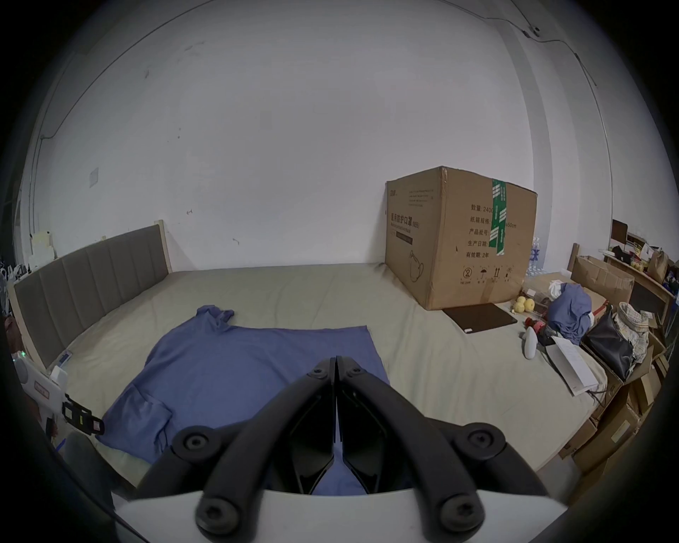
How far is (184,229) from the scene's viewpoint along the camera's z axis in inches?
41.67

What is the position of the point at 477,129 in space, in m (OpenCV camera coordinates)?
(0.967, -0.996, 0.952)

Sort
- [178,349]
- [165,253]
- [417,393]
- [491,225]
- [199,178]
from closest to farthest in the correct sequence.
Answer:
1. [417,393]
2. [178,349]
3. [491,225]
4. [199,178]
5. [165,253]

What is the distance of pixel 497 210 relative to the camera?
1.821 ft

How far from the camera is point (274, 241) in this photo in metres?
1.15

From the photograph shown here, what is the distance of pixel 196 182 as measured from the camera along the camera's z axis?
0.97 metres

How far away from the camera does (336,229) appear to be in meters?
1.16

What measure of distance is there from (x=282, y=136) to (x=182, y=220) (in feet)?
2.74

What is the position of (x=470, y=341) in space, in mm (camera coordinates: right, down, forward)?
(382, 203, 483)

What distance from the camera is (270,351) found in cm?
47.5

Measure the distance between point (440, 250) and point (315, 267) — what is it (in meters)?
0.71

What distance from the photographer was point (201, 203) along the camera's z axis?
40.17 inches

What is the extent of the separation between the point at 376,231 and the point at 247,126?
101.9 cm

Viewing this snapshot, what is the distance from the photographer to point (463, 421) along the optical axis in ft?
0.86

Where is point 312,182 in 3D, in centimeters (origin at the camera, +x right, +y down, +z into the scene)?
(-15.5, -50.2, 105.6)

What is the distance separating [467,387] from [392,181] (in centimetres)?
100.4

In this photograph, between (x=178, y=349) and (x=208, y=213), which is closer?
(x=178, y=349)

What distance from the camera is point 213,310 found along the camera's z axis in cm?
61.7

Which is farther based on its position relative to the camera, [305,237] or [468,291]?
[305,237]

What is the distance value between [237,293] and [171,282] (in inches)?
22.15

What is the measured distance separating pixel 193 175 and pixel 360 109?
1.09 metres

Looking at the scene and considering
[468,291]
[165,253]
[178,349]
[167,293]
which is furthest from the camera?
[165,253]

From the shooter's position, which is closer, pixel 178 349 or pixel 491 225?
pixel 178 349
